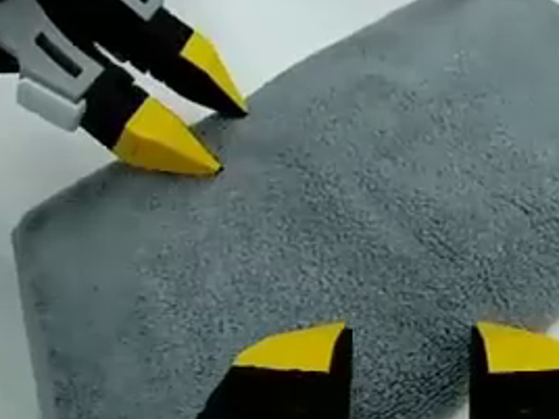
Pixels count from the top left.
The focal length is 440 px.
If I'm looking through this camera, how far away is the point at (466, 69)?
(A) 3.8 inches (B) 8.4 inches
Answer: (B)
From the camera, how far is the towel located at (416, 167)?
(A) 4.6 inches (B) 7.2 inches (C) 11.4 inches
Answer: (B)
how far between the point at (501, 209) and the towel located at (416, 167)
(A) 3.3 inches (B) 1.7 inches
Answer: (B)
the point at (389, 390) further from lens than the point at (117, 272)
(A) Yes (B) No
Answer: (B)
